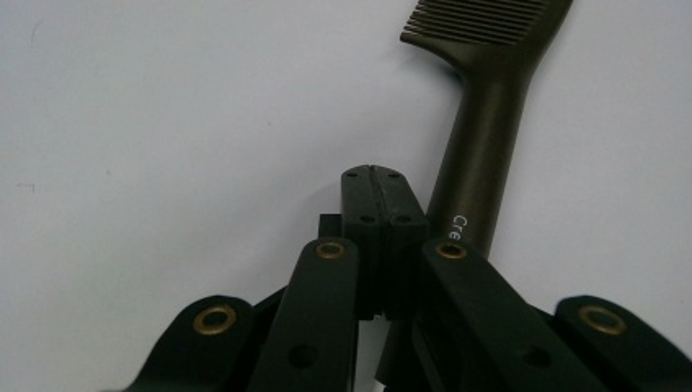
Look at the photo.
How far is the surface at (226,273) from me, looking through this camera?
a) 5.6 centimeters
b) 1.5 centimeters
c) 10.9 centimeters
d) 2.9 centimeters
c)
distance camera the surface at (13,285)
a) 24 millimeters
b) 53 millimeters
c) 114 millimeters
c)
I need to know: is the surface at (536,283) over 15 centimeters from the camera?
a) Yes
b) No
b)
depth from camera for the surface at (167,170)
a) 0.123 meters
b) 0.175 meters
a)
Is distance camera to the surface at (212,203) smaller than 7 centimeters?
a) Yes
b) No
b)
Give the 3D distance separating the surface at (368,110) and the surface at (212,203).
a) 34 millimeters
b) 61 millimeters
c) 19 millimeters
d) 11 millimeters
b)
